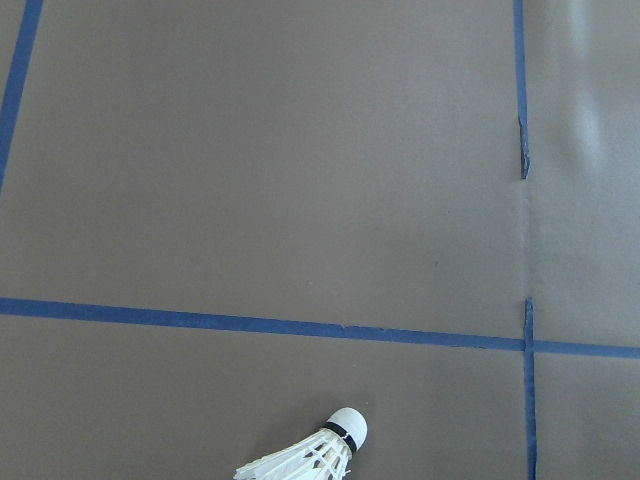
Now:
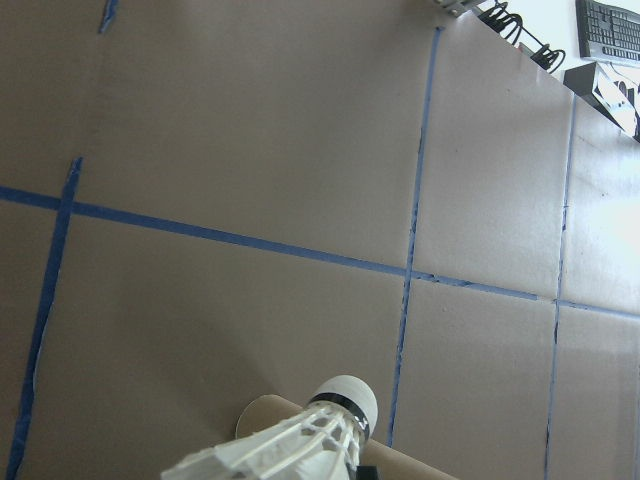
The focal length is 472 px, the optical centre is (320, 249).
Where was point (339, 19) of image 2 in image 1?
out of view
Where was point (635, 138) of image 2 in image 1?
out of view
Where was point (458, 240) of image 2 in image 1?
out of view
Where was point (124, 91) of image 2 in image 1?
[549, 226]
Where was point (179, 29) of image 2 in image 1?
[576, 155]
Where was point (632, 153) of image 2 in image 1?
out of view
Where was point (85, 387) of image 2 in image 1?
out of view
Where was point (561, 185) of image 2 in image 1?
out of view
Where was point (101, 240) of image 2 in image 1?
[559, 373]
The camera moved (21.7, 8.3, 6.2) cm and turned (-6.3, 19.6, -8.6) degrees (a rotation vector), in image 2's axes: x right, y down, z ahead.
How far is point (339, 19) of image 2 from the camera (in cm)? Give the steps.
In image 1: out of view, so can't triangulate
Depth ≈ 52.3 cm
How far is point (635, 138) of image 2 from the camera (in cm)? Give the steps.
In image 1: out of view, so can't triangulate
Depth ≈ 104.9 cm
